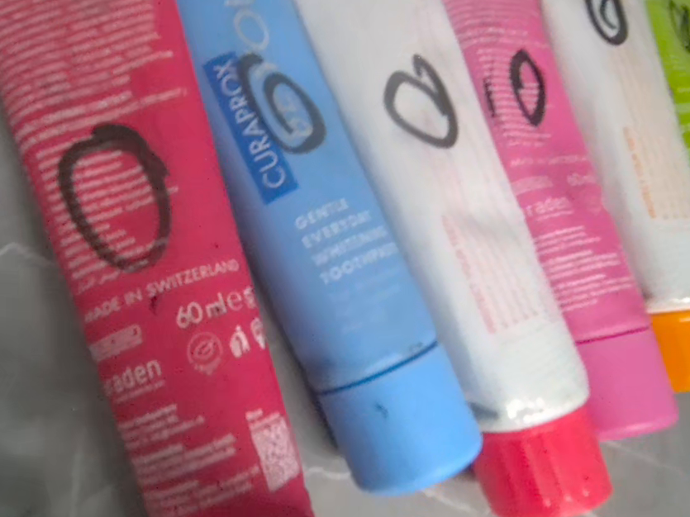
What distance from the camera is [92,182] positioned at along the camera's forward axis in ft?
0.31

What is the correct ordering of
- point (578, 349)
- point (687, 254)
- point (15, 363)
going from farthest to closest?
1. point (687, 254)
2. point (578, 349)
3. point (15, 363)

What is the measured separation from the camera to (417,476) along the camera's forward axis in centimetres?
11.2

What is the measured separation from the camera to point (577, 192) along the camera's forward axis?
160 millimetres

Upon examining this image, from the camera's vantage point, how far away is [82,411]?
0.339ft

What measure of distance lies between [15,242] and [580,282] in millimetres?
132

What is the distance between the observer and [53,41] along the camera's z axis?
0.317 feet

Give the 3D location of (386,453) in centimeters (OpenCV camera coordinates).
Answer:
(0.7, 3.6, 11.2)

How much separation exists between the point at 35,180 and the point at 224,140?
37 mm

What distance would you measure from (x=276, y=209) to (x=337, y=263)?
1.6 centimetres

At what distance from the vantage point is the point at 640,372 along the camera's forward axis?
149 mm

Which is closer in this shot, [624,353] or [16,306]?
[16,306]

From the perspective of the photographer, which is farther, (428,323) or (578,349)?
(578,349)

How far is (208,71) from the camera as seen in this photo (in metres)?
0.11

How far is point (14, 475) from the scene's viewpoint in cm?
9.5

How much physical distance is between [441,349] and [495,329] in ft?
0.05

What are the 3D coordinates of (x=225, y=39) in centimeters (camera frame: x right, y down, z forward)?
(-2.6, -4.4, 11.6)

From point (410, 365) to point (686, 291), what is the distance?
0.09 metres

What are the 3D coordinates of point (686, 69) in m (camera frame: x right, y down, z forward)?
(0.106, -0.057, 0.204)

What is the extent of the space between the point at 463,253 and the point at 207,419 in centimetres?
6.8

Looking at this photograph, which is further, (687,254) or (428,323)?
(687,254)

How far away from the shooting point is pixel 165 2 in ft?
0.34

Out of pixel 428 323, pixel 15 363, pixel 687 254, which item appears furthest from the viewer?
pixel 687 254
